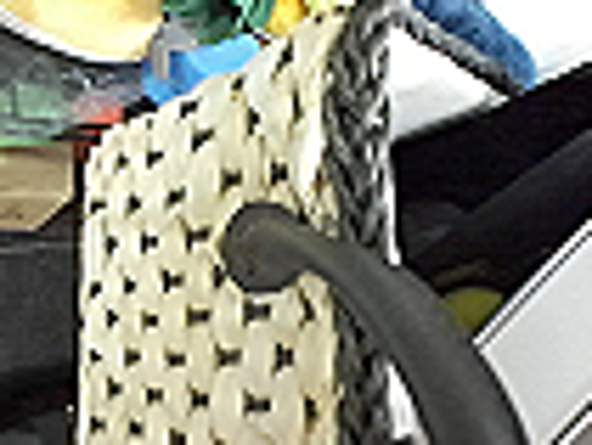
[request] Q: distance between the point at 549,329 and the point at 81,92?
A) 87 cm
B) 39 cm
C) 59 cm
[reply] B) 39 cm
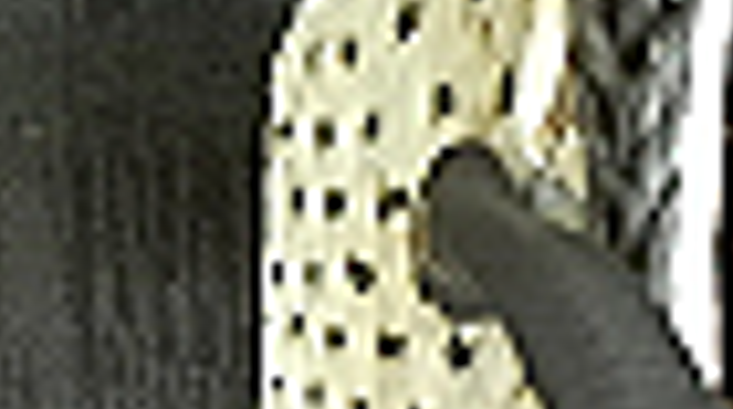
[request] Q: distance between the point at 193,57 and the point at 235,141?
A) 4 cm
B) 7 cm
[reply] A) 4 cm
